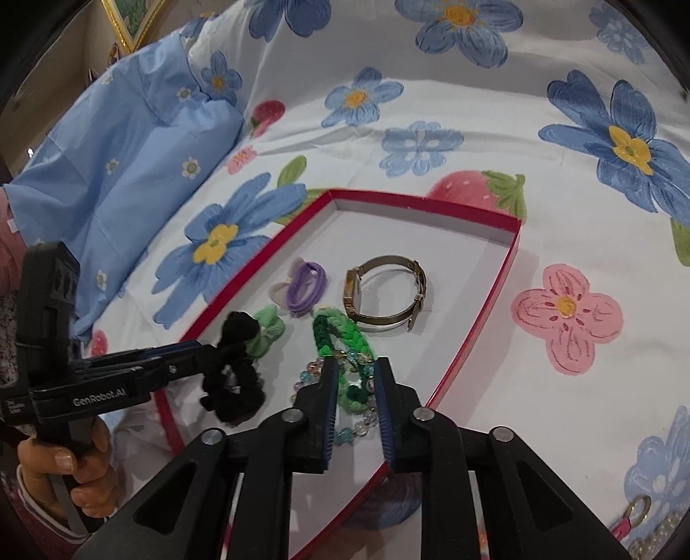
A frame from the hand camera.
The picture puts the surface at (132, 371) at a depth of 10 cm.
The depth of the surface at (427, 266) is 20 cm.
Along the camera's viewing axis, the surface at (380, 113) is 33 cm out.
